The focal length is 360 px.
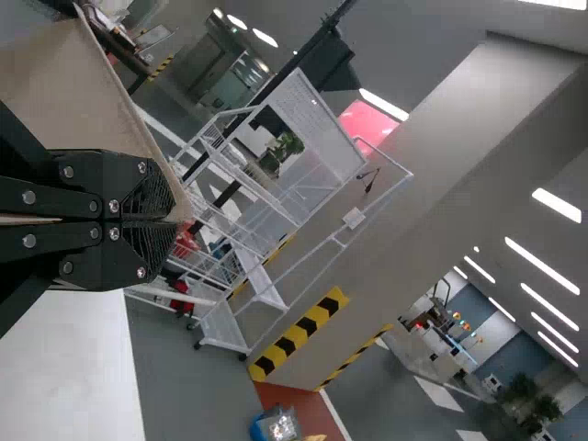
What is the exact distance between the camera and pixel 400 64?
404.8cm

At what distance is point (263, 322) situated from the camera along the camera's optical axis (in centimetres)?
242.6

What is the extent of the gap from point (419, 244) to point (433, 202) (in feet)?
0.989

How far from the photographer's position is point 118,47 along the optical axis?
5.933 feet

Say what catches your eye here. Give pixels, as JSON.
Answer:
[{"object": "towel", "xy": [84, 93]}]

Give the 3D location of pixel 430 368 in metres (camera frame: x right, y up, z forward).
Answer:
(2.552, -2.914, 6.941)

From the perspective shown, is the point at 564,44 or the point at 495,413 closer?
the point at 564,44

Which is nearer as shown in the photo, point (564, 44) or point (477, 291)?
point (564, 44)

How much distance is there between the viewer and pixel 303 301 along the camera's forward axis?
2311 millimetres

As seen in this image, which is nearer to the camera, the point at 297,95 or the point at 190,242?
the point at 297,95

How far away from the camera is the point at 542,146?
2.239m

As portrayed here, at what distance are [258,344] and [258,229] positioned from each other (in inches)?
32.12

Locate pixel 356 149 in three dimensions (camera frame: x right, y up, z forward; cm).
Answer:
(30.5, 36.5, 190.8)

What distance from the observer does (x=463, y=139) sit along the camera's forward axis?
2.171 metres

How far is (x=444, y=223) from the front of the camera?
2.244 m

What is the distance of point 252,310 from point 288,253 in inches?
18.63

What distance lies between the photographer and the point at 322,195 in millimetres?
2553

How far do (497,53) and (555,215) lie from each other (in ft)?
7.733
